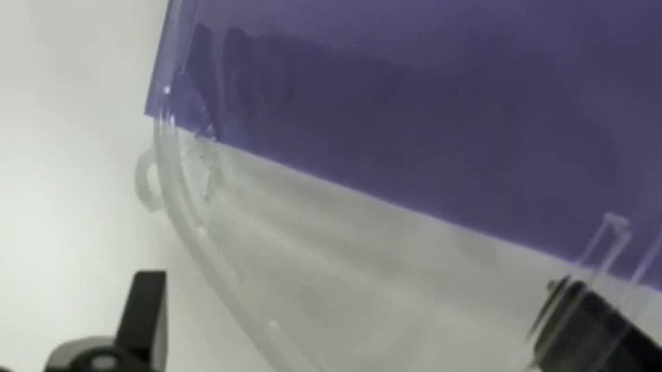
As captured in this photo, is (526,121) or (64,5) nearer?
(526,121)

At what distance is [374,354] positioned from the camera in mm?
225

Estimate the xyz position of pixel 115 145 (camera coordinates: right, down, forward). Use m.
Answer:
(-0.094, -0.018, 0.294)

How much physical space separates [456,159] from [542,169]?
24 mm

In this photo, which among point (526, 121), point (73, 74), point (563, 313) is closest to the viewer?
point (563, 313)

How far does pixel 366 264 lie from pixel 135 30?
5.67 inches

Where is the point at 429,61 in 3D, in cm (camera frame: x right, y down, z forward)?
(2.9, -3.7, 21.8)

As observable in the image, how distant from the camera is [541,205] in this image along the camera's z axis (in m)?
0.200

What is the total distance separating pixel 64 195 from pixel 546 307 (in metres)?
0.228

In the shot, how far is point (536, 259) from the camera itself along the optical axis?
0.656 feet

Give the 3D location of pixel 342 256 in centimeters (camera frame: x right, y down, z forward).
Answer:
(0.3, 2.4, 23.2)

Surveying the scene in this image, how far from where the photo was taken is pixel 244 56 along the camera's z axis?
0.841 feet

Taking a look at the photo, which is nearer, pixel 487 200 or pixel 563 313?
pixel 563 313

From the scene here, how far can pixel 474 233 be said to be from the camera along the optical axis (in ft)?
0.686

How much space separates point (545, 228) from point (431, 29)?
6.8 cm

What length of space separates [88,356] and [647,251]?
14.0cm

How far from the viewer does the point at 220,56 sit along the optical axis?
0.862ft

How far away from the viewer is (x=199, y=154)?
0.267m

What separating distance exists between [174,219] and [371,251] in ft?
0.291

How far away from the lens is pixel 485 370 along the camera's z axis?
0.676ft

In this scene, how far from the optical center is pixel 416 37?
221 millimetres

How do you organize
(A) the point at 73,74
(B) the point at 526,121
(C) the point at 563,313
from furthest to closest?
1. (A) the point at 73,74
2. (B) the point at 526,121
3. (C) the point at 563,313

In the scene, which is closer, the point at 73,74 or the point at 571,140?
the point at 571,140
